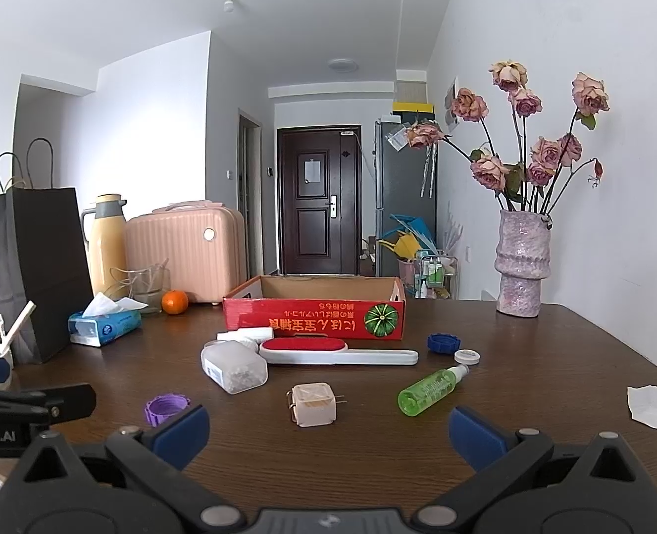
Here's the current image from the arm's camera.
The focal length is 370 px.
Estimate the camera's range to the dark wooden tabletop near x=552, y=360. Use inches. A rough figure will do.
Roughly 20 in.
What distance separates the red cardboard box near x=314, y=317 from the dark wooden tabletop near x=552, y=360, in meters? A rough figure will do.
Roughly 0.42 m.
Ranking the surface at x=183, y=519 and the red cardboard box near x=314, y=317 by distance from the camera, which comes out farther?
The red cardboard box near x=314, y=317.
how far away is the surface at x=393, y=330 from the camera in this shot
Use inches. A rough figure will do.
Roughly 24 in.
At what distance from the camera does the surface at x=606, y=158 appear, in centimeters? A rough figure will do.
Roughly 65 cm.
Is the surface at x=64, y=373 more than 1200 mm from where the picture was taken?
No.
